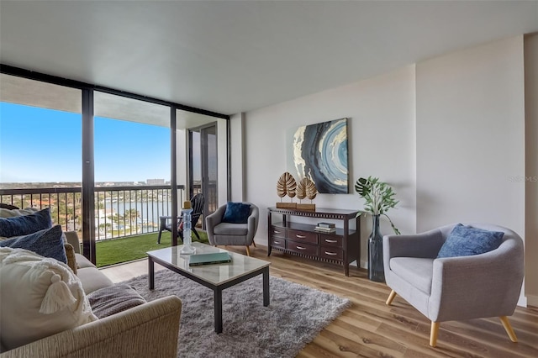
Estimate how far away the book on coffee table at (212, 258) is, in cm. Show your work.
Endpoints: (188, 261), (231, 257)
Real size ≈ 38.8 cm
Apparent size = √((231 - 188)² + (261 - 257)²) = 43 px
Focal length ≈ 250 px
Distance from the camera = focal length × real size / apparent size = 250 × 38.8 / 43 = 225.6 cm
